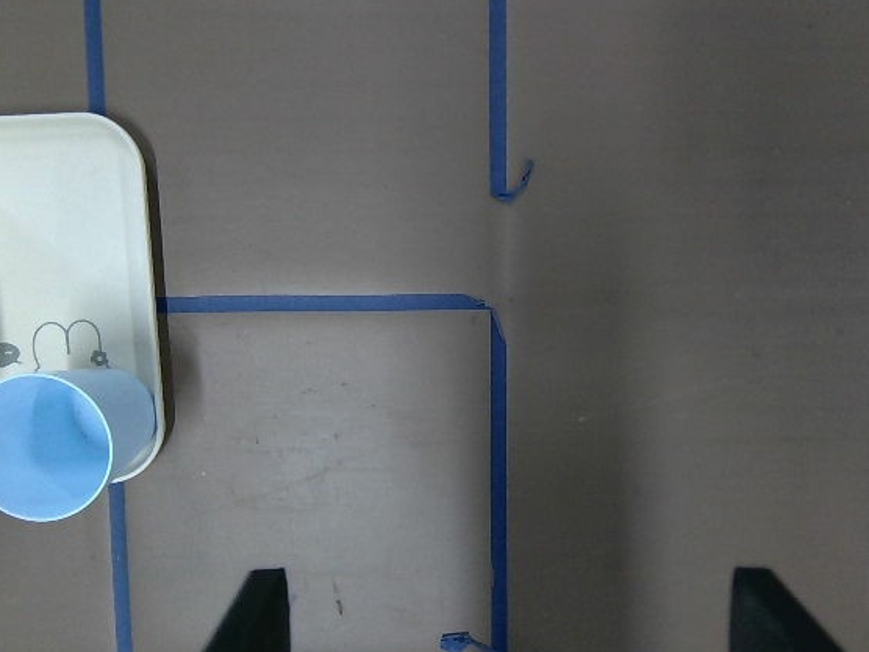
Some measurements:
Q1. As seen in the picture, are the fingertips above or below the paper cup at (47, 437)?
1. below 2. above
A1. 1

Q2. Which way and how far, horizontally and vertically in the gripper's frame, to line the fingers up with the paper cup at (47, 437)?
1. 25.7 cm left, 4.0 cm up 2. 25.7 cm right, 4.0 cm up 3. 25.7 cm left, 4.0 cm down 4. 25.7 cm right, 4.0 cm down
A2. 3

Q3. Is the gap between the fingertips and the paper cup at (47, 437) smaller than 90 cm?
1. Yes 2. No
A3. 1

